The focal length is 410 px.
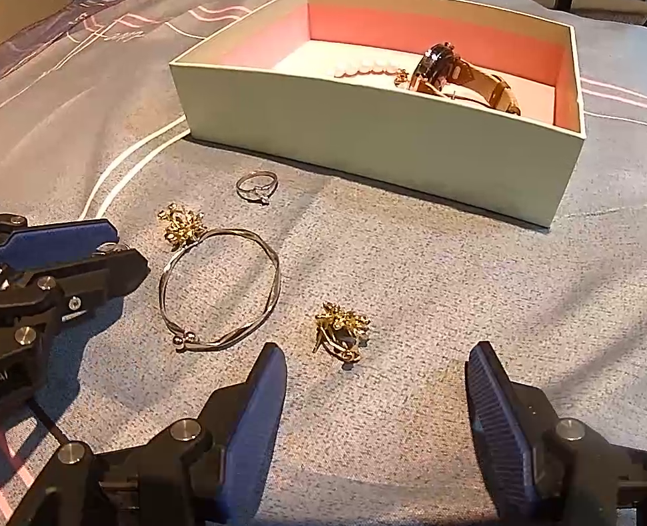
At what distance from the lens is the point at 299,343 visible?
133mm

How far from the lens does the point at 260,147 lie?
0.199 meters

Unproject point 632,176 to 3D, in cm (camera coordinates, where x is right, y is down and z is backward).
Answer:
(15.9, -4.4, -16.5)

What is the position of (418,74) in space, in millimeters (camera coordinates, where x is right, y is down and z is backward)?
(47, -97, -190)

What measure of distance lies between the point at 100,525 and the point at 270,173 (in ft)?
0.533

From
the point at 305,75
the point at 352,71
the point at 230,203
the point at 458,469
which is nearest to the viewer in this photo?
the point at 458,469

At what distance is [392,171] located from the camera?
0.568 ft

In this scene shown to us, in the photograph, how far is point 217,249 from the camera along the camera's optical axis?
0.162 m

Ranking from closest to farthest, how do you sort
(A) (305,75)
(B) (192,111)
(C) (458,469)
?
(C) (458,469) → (A) (305,75) → (B) (192,111)

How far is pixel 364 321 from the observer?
12.5 centimetres

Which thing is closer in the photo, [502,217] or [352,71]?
[502,217]

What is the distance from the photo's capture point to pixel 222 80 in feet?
0.579

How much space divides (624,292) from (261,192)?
15.6cm

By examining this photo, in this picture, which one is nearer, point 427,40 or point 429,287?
point 429,287

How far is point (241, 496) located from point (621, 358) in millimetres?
118

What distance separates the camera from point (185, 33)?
32.7cm

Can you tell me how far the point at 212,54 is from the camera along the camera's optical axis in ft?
0.684

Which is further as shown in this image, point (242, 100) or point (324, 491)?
point (242, 100)

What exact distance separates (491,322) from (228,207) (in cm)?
11.8

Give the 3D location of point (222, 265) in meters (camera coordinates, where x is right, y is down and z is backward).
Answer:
(-0.039, 0.001, -0.156)

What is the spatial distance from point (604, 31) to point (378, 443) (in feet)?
1.345

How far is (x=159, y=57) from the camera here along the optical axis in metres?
0.294

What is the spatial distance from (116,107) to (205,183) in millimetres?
125
